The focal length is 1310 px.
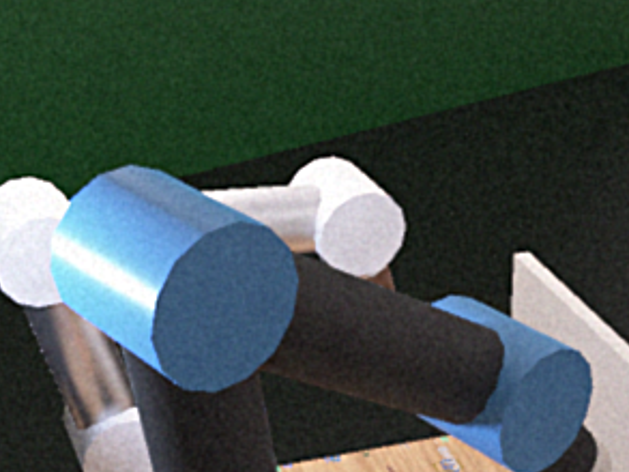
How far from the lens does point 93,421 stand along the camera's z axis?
1.559 metres

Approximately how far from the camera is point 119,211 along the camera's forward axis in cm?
70.6

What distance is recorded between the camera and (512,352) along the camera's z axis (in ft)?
3.019

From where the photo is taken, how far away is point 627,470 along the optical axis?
1.580 metres

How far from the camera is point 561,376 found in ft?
3.054

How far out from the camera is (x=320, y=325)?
770 millimetres

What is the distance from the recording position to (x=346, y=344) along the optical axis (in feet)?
2.592

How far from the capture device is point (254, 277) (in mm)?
697

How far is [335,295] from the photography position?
30.84 inches
